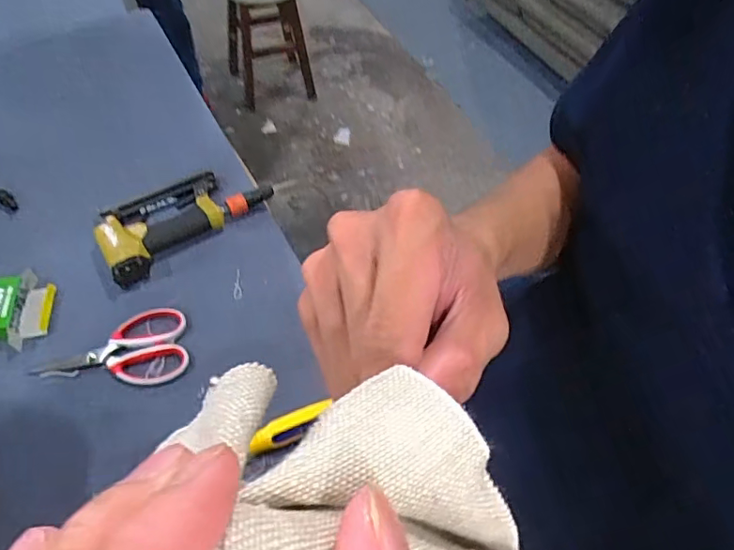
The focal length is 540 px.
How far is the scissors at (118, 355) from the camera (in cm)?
69.5
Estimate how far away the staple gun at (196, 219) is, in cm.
81.2
